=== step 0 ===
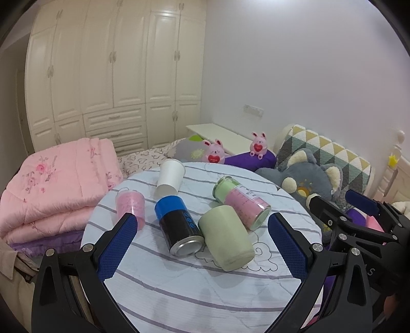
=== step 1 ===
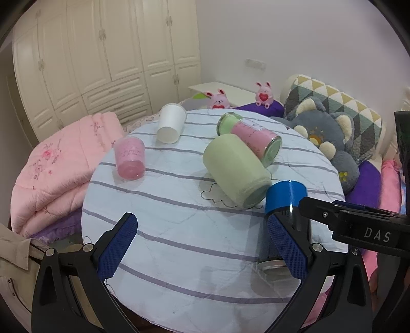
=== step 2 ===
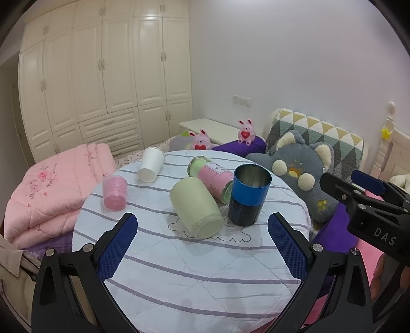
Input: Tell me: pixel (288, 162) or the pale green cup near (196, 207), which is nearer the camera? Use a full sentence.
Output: Of pixel (288, 162) and the pale green cup near (196, 207), the shallower in depth is the pale green cup near (196, 207).
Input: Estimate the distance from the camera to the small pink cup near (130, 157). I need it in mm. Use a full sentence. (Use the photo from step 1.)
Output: The small pink cup near (130, 157) lies at roughly 259 mm from the camera.
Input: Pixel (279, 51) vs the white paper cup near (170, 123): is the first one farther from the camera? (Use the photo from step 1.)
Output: yep
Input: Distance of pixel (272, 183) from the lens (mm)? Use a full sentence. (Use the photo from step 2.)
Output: The scene depth at pixel (272, 183) is 393 mm.
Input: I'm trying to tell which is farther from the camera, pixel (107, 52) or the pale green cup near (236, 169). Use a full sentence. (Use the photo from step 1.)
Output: Of pixel (107, 52) and the pale green cup near (236, 169), the one with the larger depth is pixel (107, 52).
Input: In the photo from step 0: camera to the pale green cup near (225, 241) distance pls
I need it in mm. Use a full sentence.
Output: The picture puts the pale green cup near (225, 241) at a depth of 228 mm.
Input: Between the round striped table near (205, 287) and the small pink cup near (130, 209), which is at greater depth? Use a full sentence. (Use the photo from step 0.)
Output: Ranking the round striped table near (205, 287) and the small pink cup near (130, 209) by depth, the farther comes out as the small pink cup.
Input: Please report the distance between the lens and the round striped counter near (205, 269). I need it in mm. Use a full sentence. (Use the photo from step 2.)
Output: The depth of the round striped counter near (205, 269) is 213 mm.
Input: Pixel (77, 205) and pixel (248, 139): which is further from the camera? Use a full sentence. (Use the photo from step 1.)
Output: Out of pixel (77, 205) and pixel (248, 139), the one further from the camera is pixel (77, 205).
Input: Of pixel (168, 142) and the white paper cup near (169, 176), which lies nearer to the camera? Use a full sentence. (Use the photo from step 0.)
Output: In the comparison between pixel (168, 142) and the white paper cup near (169, 176), the closer to the camera is the white paper cup near (169, 176).
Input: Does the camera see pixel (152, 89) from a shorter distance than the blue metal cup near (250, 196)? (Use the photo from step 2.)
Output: nope
